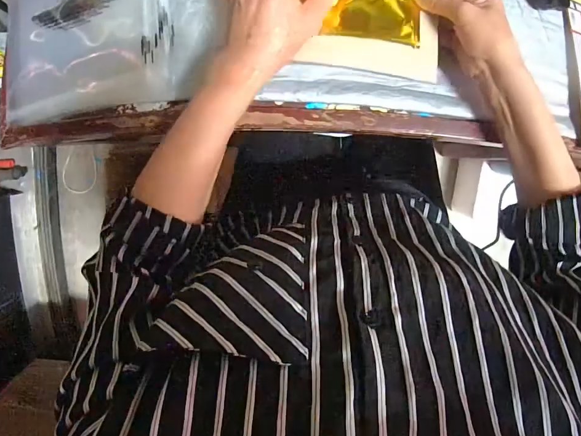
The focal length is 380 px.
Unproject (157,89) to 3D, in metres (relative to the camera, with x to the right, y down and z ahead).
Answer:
(-0.140, -0.137, 0.369)

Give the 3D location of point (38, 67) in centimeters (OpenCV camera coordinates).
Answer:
(-29.9, -18.4, 35.5)

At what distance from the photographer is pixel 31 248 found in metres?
0.987

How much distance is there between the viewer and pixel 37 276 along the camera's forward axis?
3.308 feet

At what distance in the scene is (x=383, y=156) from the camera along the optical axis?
0.543m

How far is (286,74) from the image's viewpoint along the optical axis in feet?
1.211

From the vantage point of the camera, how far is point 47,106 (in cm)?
36.3

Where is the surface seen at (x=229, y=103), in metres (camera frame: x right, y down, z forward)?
(-0.049, -0.093, 0.295)

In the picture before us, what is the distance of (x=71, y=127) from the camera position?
37.2cm

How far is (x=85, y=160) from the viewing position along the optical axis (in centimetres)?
106.2

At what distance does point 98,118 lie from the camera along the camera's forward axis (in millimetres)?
372

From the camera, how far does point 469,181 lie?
1.022m
